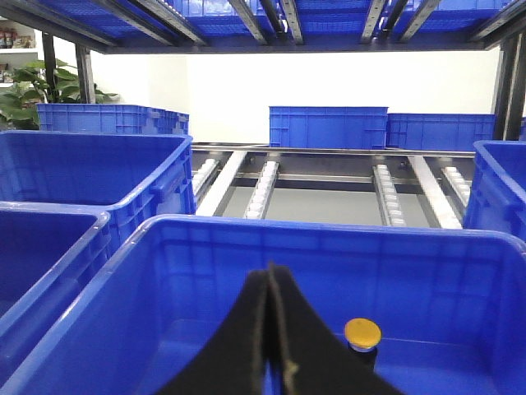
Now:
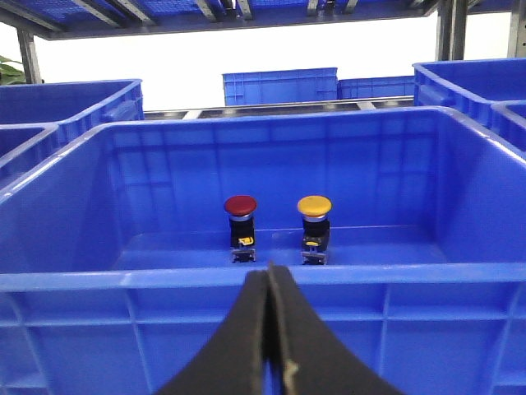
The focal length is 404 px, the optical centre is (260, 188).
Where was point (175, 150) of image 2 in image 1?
[221, 247]
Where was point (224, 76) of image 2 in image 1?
[271, 108]
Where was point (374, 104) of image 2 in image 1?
[426, 159]
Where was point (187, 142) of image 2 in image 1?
[234, 242]
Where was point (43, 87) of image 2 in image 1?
[98, 137]
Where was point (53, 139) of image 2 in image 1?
[103, 229]
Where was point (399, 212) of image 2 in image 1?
[452, 332]
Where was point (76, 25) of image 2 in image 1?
[131, 42]
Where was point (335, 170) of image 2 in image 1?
[386, 284]
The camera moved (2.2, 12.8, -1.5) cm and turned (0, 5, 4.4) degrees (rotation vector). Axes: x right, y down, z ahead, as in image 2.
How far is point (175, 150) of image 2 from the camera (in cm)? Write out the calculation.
In image 1: (221, 247)
Lens distortion: small
Without the rotation = (221, 247) rotated by (0, -5, -4.4) degrees = (190, 252)
Parallax in y = 252 − 150 = 102 px
Pixels from centre = 252 − 188 = 64 px
Depth = (focal length × move down − pixels from centre × move ahead) ÷ parallax = (404 × 12.8 − 64 × (-1.5)) ÷ 102 = (5171.2 − (-96)) ÷ 102 = 5267.2 ÷ 102 = 51.6 cm
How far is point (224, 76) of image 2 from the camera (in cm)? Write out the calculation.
In image 1: (271, 108)
Lens distortion: small
Without the rotation = (271, 108) rotated by (0, -5, -4.4) degrees = (230, 109)
Parallax in y = 109 − 76 = 33 px
Pixels from centre = 109 − 188 = -79 px
Depth = (focal length × move down − pixels from centre × move ahead) ÷ parallax = (404 × 12.8 − (-79) × (-1.5)) ÷ 33 = (5171.2 − 118.5) ÷ 33 = 5052.7 ÷ 33 = 153.1 cm
